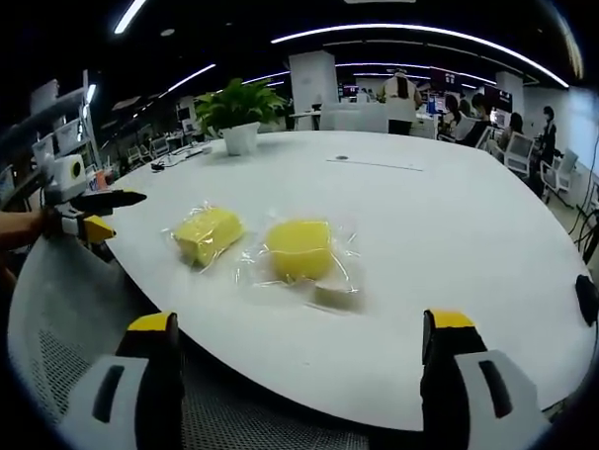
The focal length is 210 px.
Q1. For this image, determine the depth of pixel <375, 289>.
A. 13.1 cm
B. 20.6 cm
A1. B

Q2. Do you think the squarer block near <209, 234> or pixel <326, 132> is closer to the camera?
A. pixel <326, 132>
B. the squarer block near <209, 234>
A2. B

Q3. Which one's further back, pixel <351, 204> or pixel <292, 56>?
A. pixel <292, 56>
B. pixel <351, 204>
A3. A

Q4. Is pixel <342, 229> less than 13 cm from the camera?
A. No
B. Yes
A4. A

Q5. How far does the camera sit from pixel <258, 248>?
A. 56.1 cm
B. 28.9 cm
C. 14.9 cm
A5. B

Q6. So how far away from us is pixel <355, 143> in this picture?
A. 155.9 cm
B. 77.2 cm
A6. B

